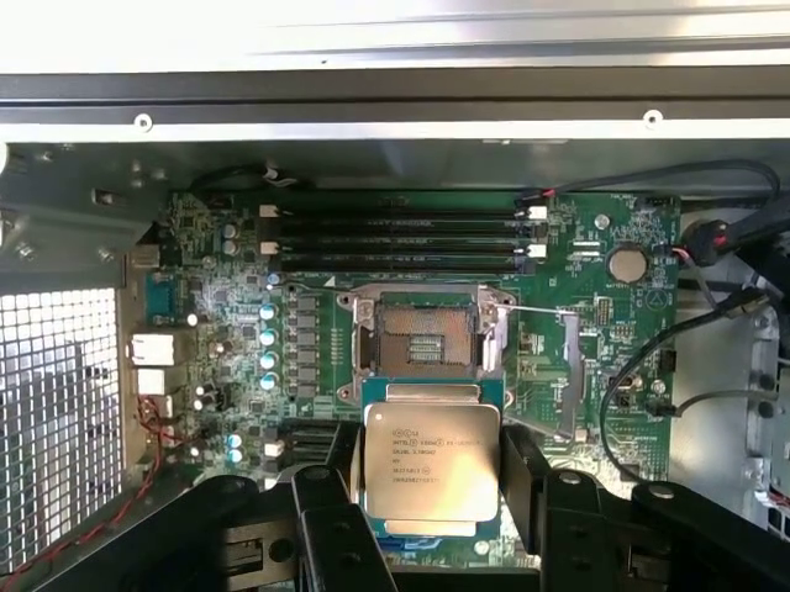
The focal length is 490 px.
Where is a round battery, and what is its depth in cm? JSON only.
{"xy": [628, 263], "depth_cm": 27.5}
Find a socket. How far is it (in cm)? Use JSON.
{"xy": [428, 333], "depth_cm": 28.3}
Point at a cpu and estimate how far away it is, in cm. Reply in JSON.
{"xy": [431, 463], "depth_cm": 14.0}
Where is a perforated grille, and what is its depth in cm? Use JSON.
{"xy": [61, 396], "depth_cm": 21.6}
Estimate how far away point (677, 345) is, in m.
0.294
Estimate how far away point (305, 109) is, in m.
0.132
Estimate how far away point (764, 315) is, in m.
0.288
